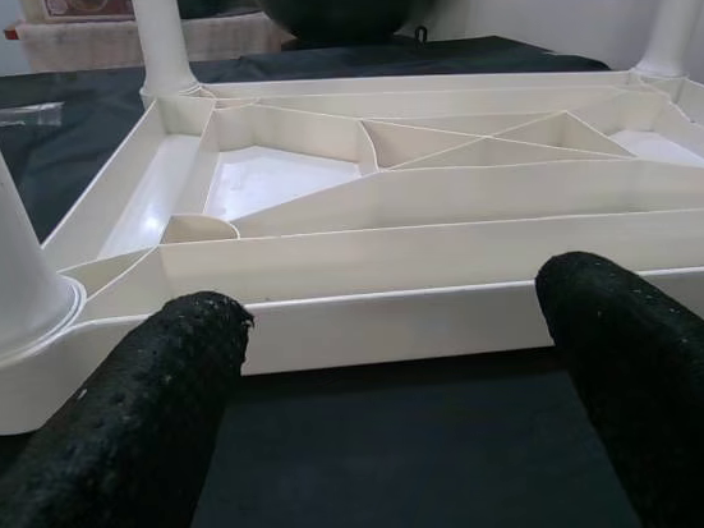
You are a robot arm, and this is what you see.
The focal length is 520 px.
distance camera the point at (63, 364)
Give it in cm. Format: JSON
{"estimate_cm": 17.5}
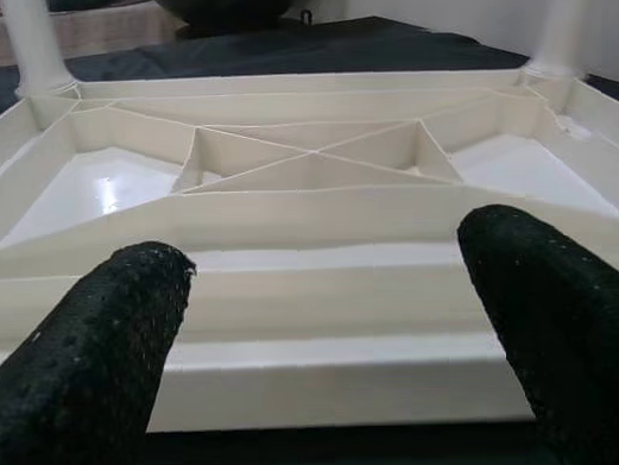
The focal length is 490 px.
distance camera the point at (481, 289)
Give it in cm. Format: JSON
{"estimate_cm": 9.4}
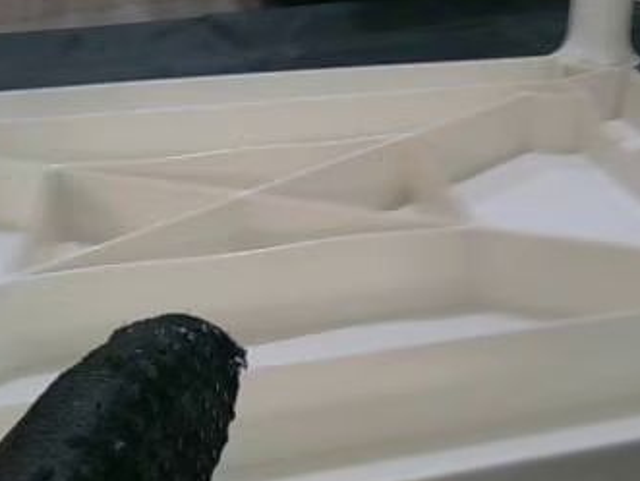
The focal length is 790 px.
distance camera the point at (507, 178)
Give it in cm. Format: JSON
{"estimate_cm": 36.7}
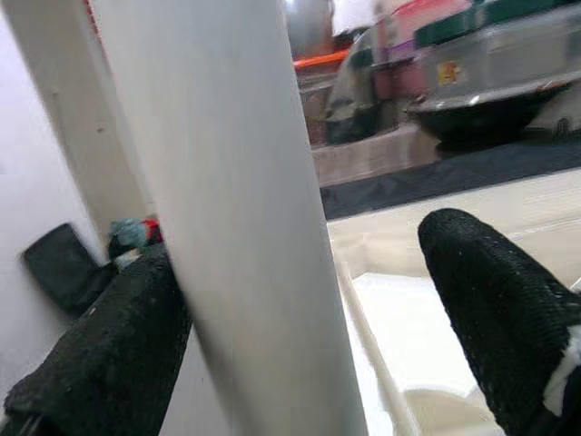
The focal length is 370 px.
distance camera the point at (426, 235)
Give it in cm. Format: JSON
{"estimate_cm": 9.9}
